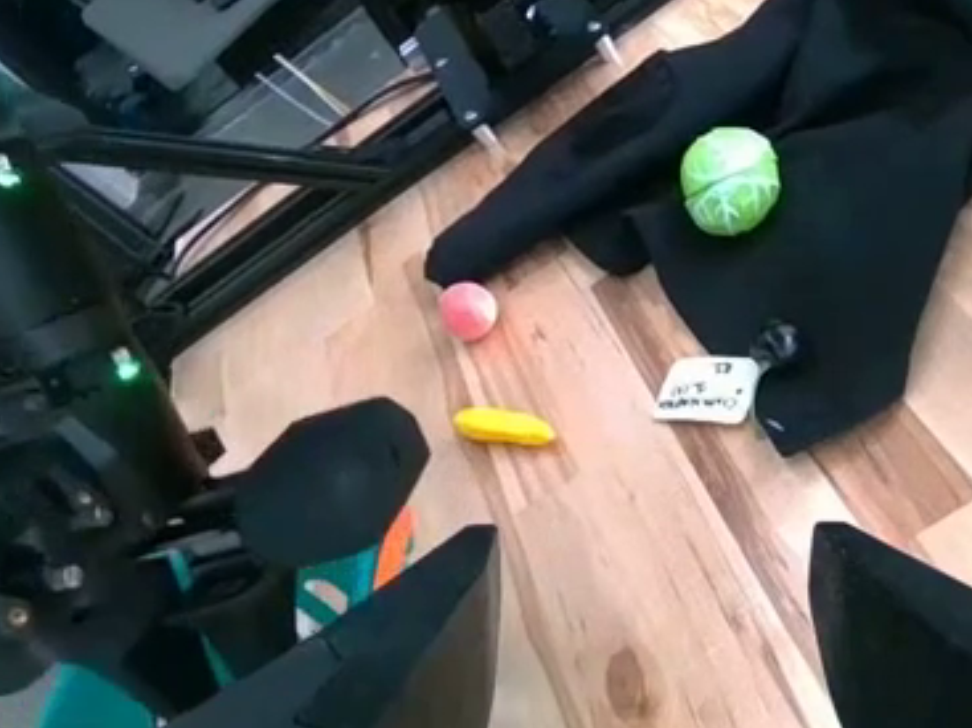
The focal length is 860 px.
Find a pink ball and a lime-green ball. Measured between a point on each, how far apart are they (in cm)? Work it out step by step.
Pink ball: pixel (467, 300), depth: about 49.5 cm
Lime-green ball: pixel (732, 170), depth: about 42.0 cm
Gap in the image plane: about 15.0 cm
Depth gap = 49.5 - 42.0 = 7.5 cm
Total distance = sqrt(gap in the image plane^2 + depth gap^2) = sqrt(15.0^2 + 7.5^2) = 16.8 cm
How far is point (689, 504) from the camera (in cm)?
37.3
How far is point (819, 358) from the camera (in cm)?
37.3
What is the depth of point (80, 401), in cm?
23.6
